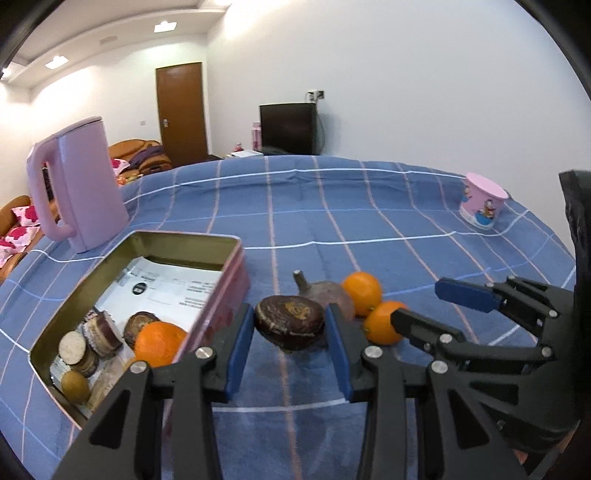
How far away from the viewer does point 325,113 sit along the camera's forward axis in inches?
56.67

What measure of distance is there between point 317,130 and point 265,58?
120.1cm

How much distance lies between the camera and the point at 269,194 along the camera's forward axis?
37.0 centimetres

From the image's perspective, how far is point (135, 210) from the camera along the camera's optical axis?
371mm

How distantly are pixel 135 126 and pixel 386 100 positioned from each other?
12.911 ft

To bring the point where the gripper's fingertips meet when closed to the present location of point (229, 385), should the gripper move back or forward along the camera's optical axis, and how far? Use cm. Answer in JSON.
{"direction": "back", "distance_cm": 6.3}

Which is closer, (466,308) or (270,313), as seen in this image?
(270,313)

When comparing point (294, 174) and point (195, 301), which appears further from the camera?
point (294, 174)

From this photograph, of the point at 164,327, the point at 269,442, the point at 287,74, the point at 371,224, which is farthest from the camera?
the point at 287,74

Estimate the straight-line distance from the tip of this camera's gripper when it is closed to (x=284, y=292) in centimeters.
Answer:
7.9

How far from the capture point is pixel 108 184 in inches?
11.10

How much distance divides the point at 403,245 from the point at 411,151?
1060mm

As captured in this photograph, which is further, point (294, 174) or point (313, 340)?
point (294, 174)

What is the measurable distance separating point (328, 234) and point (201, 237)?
0.529 ft

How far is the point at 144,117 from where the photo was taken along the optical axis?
9.260 feet

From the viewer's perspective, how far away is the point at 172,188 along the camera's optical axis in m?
0.374

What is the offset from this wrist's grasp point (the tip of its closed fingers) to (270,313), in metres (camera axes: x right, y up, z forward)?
(-0.009, 0.003, -0.017)

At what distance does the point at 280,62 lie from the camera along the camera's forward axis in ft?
5.090

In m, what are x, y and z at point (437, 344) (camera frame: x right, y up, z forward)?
(0.077, -0.048, 0.092)

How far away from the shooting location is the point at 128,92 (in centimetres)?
237.6

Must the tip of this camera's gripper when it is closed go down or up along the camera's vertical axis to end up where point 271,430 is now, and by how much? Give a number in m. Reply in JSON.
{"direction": "down", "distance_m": 0.077}

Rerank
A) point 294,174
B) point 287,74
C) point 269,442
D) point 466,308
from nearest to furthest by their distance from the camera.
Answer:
point 269,442 → point 466,308 → point 294,174 → point 287,74

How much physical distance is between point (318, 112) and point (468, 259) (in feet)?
5.459

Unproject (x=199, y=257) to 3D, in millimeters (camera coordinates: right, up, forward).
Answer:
(-96, -6, 229)

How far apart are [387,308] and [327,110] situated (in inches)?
66.15

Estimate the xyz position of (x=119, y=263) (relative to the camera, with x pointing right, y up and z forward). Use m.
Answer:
(-0.194, -0.013, 0.204)

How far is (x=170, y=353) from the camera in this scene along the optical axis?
0.114 m
